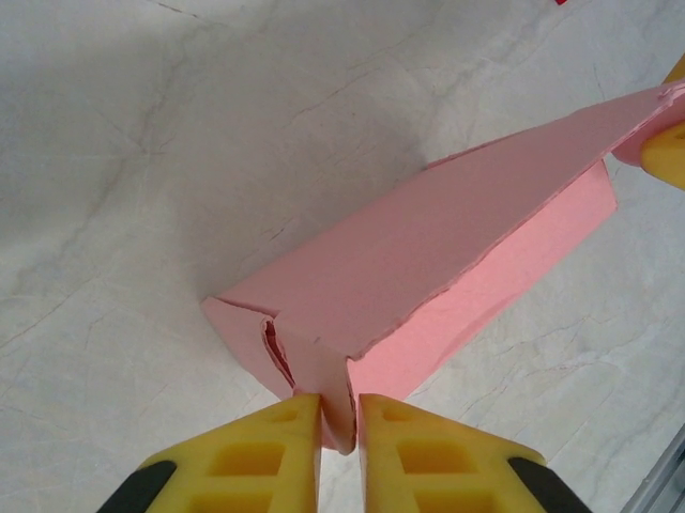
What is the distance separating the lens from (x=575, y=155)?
0.418 ft

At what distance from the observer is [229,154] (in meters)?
0.203

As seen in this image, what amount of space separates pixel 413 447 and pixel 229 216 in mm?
156

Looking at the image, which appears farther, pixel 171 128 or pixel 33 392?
pixel 171 128

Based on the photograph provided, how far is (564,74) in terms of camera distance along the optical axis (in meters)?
0.317

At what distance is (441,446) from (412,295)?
0.030 metres

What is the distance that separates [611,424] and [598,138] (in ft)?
0.995

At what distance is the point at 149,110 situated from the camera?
18.7 cm

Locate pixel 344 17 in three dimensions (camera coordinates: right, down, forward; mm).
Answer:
(4, -134, 233)

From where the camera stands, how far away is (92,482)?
17.4 centimetres

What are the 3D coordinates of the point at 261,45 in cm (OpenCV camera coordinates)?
(-3.8, -10.8, 21.1)

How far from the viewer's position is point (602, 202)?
0.165 m

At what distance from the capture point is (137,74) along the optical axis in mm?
185

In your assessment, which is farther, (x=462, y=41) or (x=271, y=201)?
(x=462, y=41)

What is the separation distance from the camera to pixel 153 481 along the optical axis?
0.192ft

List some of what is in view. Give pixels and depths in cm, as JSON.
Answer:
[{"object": "paper box", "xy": [428, 268], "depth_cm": 9.8}]

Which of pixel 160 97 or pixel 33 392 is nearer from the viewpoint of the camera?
pixel 33 392

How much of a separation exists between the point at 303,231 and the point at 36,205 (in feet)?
0.380
